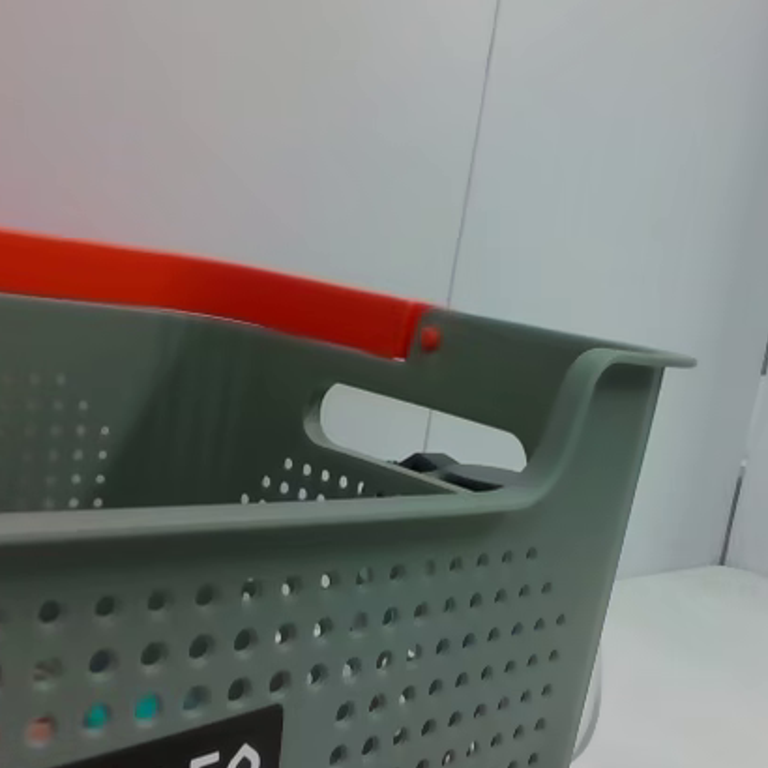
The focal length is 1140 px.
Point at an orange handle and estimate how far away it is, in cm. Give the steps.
Position in the image: (120, 278)
Endpoints: (119, 304), (127, 247)
Apparent size = sqrt((127 - 119)**2 + (304 - 247)**2) = 58 px
Actual size ~ 2.3 cm
Distance from the camera = focal length * actual size / apparent size = 1140 * 2.3 / 58 = 45.2 cm
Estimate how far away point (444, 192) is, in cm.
63.1
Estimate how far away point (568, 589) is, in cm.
30.9
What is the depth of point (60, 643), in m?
0.194
